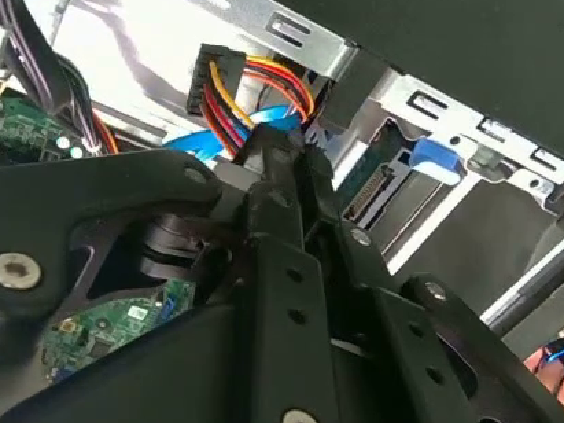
Question: Can you tell if the spot at pixel (512, 289) is closer to the camera than the spot at pixel (21, 106)? Yes or no?
Answer: yes

Question: What is the distance between the camera and the spot at pixel (435, 120)?
Answer: That's 16.2 cm.

Question: depth check: the spot at pixel (563, 48) vs the spot at pixel (235, 69), which is farther
Answer: I'd go with the spot at pixel (235, 69).

